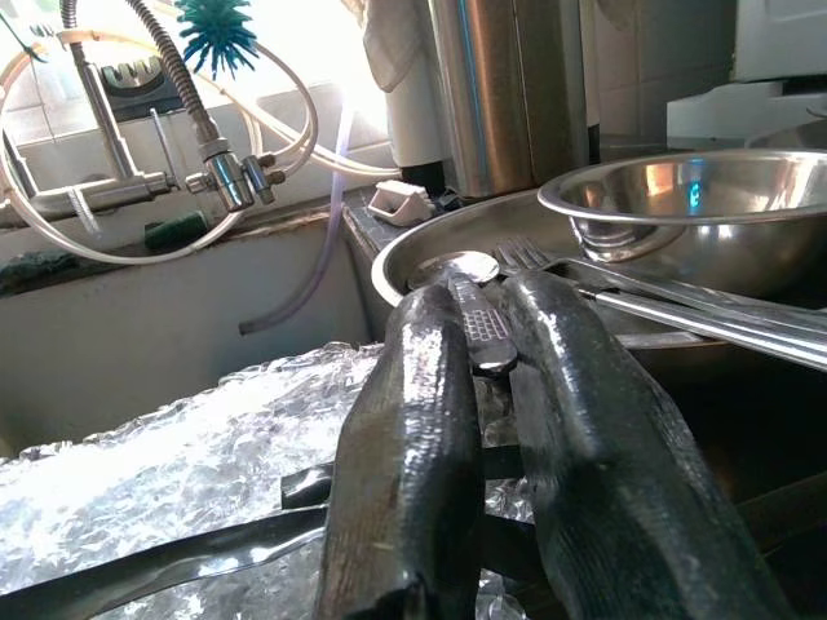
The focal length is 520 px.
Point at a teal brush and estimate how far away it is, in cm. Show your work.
Position in the image: (216, 29)
Opposite edges: (190, 40), (248, 30)
Apparent size = √((248 − 190)² + (40 − 30)²) = 59 px
True size ≈ 4.3 cm
Distance = focal length × true size / apparent size = 520 × 4.3 / 59 = 37.9 cm
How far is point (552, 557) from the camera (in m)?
0.064
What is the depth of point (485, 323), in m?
0.095
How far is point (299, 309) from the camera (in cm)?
56.2
